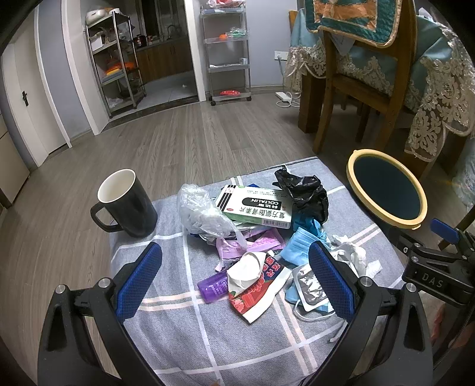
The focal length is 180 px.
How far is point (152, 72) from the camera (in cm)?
248.3
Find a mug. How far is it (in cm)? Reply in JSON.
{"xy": [126, 203], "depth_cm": 25.7}
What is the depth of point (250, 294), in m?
0.220
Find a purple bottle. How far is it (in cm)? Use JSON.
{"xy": [212, 286], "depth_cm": 23.2}
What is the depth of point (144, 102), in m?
1.797
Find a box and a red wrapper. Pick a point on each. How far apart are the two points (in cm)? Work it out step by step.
Box: at (257, 206), depth ≈ 29.1 cm
Red wrapper: at (258, 289), depth ≈ 22.5 cm
Offset in the image plane ≈ 11.1 cm
Depth offset = 29.1 − 22.5 = 6.6 cm
Straight-line distance = √(offset in the image plane² + depth offset²) = √(11.1² + 6.6²) = 12.9 cm
